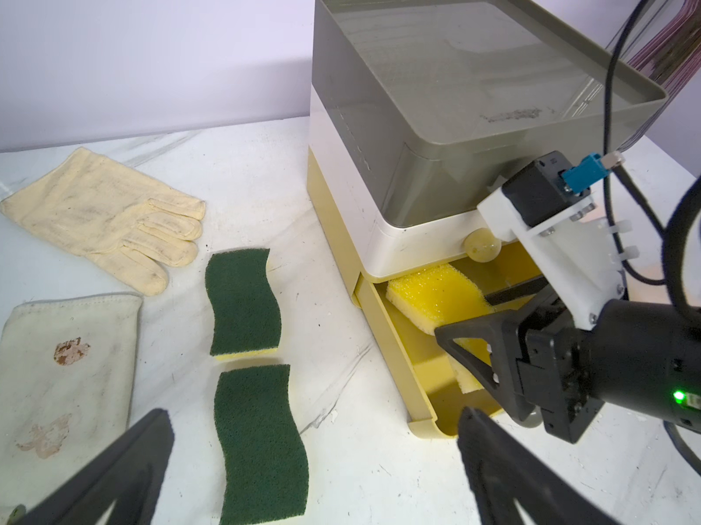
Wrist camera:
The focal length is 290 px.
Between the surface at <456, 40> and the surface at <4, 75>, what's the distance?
Straight line: 55.1 cm.

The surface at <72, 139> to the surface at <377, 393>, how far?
They're about 57.4 cm apart.

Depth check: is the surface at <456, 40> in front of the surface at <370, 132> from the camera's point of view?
nope

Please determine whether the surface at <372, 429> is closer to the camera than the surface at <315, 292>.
yep

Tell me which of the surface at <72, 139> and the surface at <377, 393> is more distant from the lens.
It would be the surface at <72, 139>.

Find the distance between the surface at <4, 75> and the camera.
I'd say 33.6 cm.

